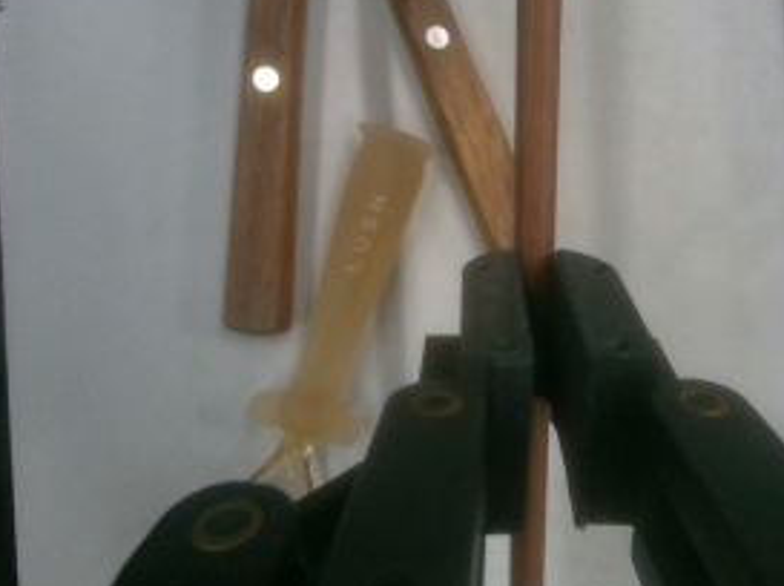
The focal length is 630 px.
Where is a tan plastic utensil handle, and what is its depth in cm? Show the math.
Pixel: (308, 409)
Edge pixels: (292, 444), (417, 138)
Apparent span = sqrt((417 - 292)^2 + (444 - 138)^2) = 331 px
Real span: about 8.1 cm
Distance = focal length * real span / apparent span = 630 * 8.1 / 331 = 15.4 cm
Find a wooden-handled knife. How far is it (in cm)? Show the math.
Pixel: (271, 96)
Edge pixels: (240, 121), (300, 125)
Apparent span = sqrt((300 - 240)^2 + (125 - 121)^2) = 60 px
Real span: about 1.4 cm
Distance = focal length * real span / apparent span = 630 * 1.4 / 60 = 14.7 cm
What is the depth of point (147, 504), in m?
0.155
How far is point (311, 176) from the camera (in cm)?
16.3
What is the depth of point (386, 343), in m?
0.167
